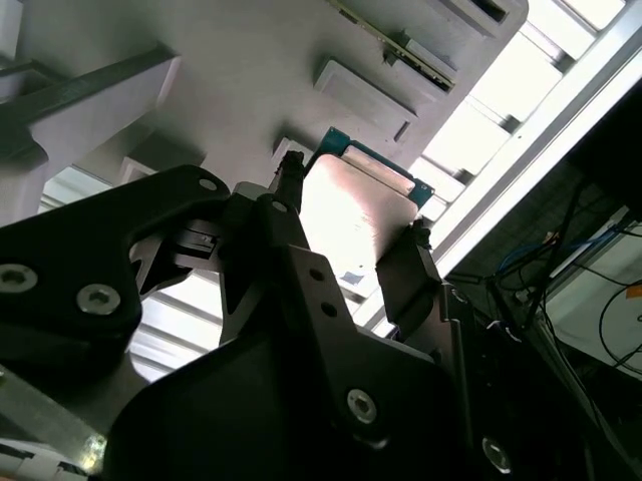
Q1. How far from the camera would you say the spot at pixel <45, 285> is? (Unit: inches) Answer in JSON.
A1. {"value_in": 2.5}

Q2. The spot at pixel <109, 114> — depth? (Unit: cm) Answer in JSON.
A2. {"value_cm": 16.1}

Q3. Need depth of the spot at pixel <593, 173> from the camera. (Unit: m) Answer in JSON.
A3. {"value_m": 1.057}

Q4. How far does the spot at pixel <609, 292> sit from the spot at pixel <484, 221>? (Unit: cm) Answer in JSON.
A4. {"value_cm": 120.2}

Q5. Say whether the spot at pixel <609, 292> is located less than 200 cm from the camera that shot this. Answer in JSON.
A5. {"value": true}

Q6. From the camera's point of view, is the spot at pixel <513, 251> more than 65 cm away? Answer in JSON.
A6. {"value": true}

